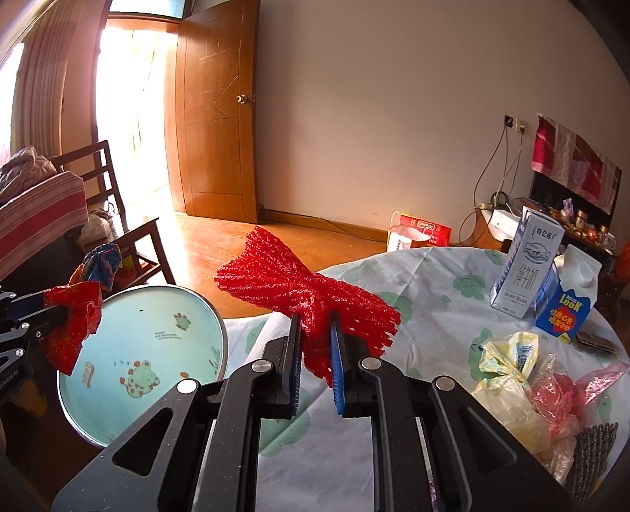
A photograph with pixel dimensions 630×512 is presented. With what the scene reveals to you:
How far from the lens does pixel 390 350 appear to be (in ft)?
0.635

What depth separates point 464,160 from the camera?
3.937 feet

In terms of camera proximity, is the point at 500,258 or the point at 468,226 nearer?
the point at 500,258

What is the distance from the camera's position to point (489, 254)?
13.21 inches

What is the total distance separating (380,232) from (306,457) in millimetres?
1625

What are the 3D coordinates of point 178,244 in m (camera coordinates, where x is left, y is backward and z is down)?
(0.974, -1.596, -0.101)

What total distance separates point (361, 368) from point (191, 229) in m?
2.007

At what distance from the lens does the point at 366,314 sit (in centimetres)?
11.7

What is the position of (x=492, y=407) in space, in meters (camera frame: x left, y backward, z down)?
(-0.155, -0.134, 0.127)

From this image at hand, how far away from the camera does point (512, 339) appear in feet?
0.558

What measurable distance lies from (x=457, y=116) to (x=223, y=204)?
1827 mm

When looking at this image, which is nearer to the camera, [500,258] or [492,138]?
[500,258]

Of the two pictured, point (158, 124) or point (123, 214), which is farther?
point (158, 124)

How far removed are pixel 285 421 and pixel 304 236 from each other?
158.8cm

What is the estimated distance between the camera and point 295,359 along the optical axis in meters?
0.084

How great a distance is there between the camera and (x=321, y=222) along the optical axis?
5.805 feet

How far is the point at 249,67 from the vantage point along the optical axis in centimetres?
123.2

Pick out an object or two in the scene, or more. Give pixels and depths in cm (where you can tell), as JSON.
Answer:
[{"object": "white frog-print cloth", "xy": [433, 292], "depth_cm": 26.0}, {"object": "milk carton", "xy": [528, 260]}, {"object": "red foam net", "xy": [291, 288]}, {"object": "blue Look carton", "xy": [567, 303]}, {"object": "wrapper", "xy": [79, 311]}]
